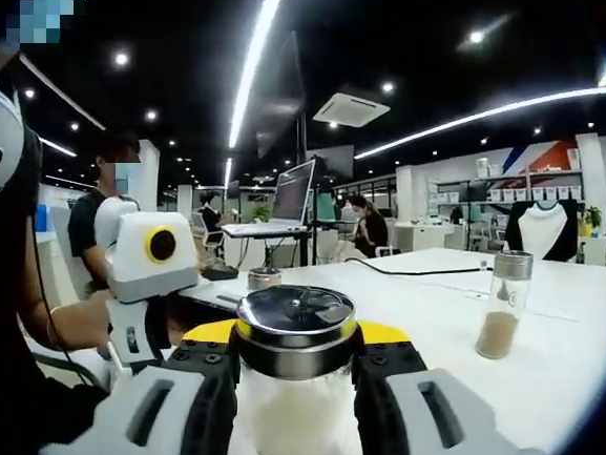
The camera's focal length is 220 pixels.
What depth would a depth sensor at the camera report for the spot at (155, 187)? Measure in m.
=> 4.42 m
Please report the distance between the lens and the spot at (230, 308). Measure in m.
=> 0.16 m
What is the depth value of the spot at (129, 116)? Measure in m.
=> 2.74 m
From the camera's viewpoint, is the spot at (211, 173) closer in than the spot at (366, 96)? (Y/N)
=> N
